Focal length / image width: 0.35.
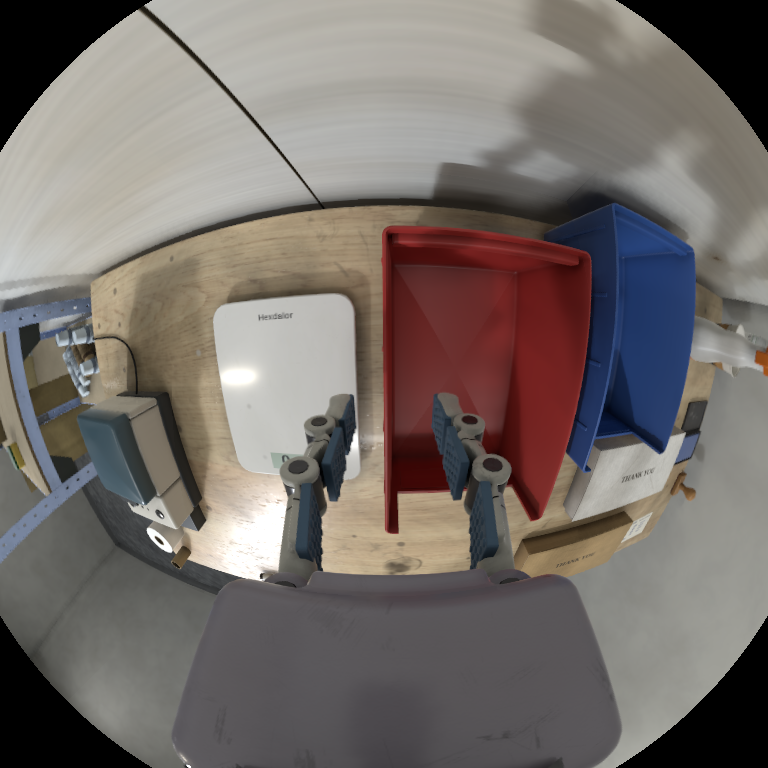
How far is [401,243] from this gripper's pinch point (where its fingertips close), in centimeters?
11.1

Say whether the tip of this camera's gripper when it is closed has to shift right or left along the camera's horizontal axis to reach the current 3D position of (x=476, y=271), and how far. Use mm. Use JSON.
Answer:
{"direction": "right", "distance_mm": 92}

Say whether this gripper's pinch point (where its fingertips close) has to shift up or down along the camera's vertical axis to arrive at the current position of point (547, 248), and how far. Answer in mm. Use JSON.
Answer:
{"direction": "up", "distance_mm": 116}

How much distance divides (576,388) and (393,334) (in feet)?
0.60

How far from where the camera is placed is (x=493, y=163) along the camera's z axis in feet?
0.50

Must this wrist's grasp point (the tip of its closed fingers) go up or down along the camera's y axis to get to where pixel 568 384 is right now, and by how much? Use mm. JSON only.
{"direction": "up", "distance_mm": 22}

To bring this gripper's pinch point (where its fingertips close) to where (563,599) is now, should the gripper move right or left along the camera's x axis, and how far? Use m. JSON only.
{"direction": "right", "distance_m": 0.029}

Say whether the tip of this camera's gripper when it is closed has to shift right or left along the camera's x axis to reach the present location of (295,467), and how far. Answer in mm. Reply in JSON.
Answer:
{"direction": "left", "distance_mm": 38}

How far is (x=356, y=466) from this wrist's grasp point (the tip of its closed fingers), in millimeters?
195

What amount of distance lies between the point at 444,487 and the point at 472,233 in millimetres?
235

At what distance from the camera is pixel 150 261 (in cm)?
25.5

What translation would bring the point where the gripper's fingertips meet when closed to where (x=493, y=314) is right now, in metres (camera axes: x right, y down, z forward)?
(0.113, -0.098, 0.132)

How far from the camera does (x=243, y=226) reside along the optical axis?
9.78 inches

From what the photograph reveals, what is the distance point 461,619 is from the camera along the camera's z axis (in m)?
0.03

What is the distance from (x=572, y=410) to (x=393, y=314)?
0.631 feet

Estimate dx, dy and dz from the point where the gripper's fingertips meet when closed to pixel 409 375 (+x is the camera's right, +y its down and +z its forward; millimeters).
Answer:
(22, -32, 155)

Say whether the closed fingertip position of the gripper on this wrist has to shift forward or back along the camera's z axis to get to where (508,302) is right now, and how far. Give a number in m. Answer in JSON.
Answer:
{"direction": "forward", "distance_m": 0.127}

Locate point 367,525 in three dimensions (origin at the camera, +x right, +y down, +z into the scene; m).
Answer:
(-0.025, 0.212, 0.366)

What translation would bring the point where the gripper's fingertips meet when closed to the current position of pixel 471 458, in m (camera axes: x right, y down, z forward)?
(0.030, 0.008, -0.036)

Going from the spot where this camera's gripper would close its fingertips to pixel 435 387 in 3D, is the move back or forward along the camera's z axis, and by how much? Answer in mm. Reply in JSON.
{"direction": "forward", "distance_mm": 158}
